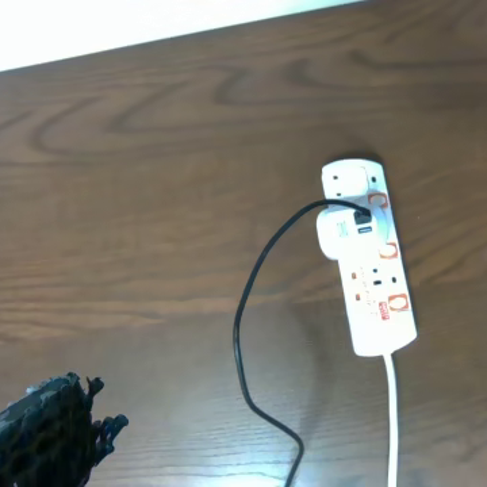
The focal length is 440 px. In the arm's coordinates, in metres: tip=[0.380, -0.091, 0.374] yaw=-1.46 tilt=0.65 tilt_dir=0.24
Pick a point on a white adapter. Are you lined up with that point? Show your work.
White adapter: pixel (359, 241)
Spot straight below the gripper: (332, 351)
Error right in the picture: about 0.028 m
Error up in the picture: about 0.107 m
Picture right, in the arm's axes = (cos(yaw), sin(yaw)) = (cos(-1.46), sin(-1.46)) = (0.111, -0.994)
Picture up, in the arm's axes = (-sin(yaw), cos(yaw)) = (0.994, 0.111)
Move = error right * picture right + error up * picture up = 0.028 * (0.111, -0.994) + 0.107 * (0.994, 0.111) = (0.109, -0.016) m
New position = tip + move = (0.380, -0.091) + (0.109, -0.016) = (0.489, -0.107) m
Length of the move = sqrt(0.109^2 + (-0.016)^2) = 0.110 m
Lined up (within 0.02 m)? 0.110 >= 0.02, so no
